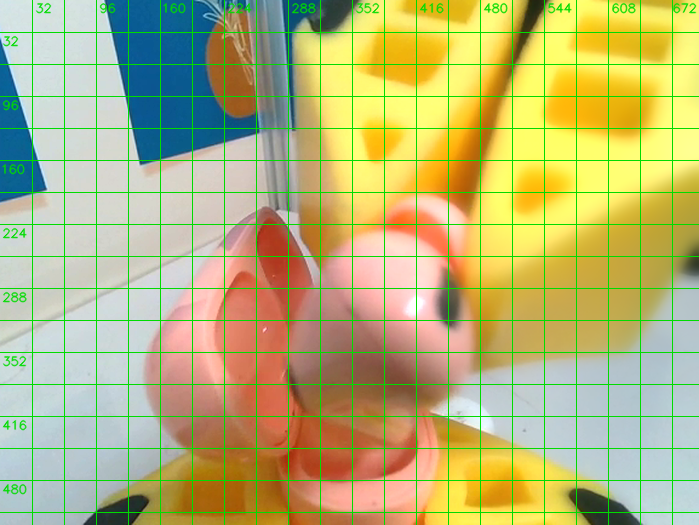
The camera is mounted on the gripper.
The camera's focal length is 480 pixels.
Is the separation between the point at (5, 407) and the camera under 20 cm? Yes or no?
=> no
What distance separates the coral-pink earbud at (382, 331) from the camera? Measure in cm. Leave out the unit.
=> 4.0
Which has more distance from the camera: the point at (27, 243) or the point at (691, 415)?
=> point at (27, 243)
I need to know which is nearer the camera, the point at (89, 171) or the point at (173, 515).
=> point at (173, 515)
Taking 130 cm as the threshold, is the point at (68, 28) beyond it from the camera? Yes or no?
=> no
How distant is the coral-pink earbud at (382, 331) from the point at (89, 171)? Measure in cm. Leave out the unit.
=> 61.6
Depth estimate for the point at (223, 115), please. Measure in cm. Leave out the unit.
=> 73.5
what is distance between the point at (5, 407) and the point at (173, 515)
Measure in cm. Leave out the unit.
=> 42.1
